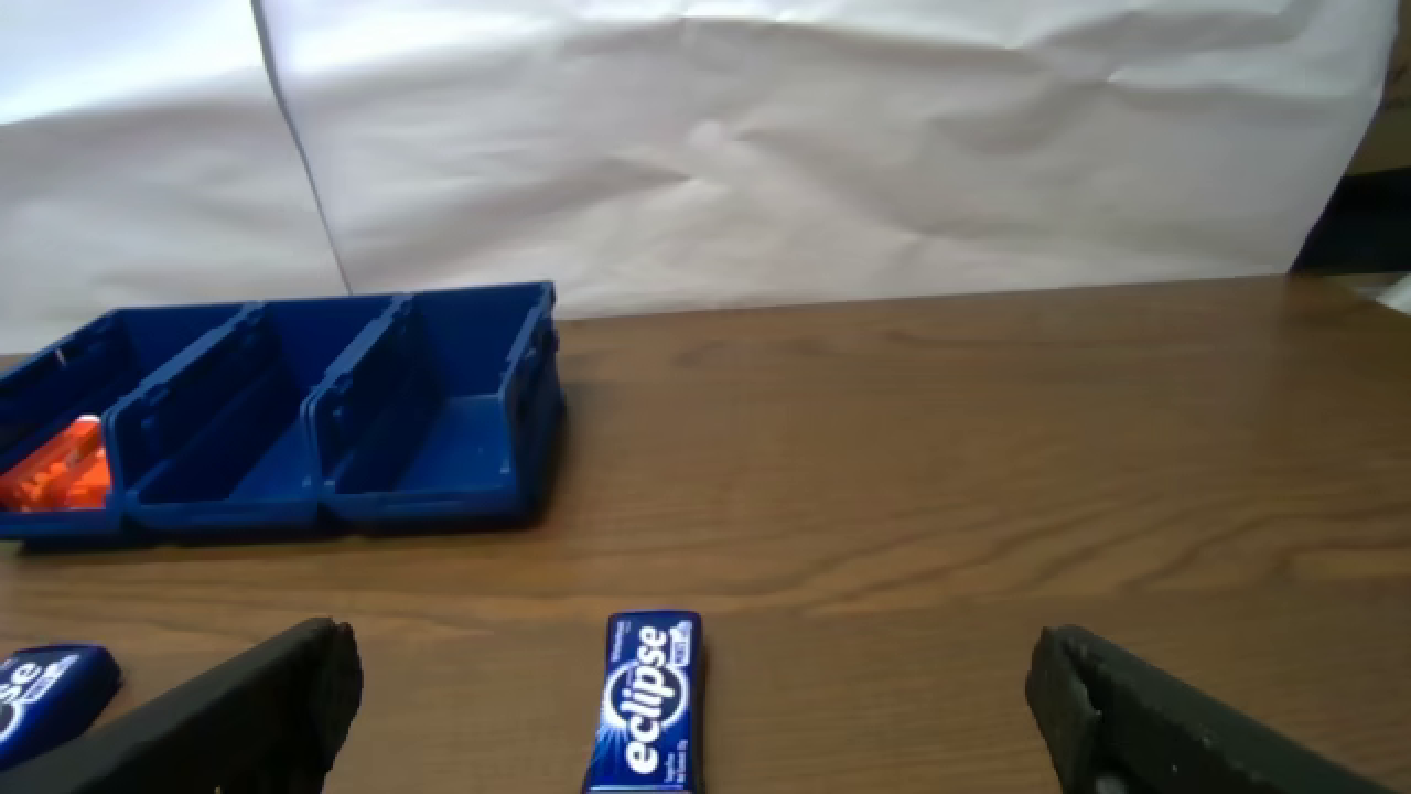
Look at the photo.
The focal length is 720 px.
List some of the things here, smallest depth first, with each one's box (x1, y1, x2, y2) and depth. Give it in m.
- blue eclipse gum pack: [584, 611, 703, 792], 0.243 m
- blue eclipse gum pack: [0, 644, 121, 770], 0.271 m
- orange plastic object: [0, 417, 110, 512], 0.382 m
- blue plastic bin: [108, 296, 397, 536], 0.403 m
- blue plastic bin: [0, 304, 240, 540], 0.438 m
- blue plastic bin: [309, 282, 564, 525], 0.481 m

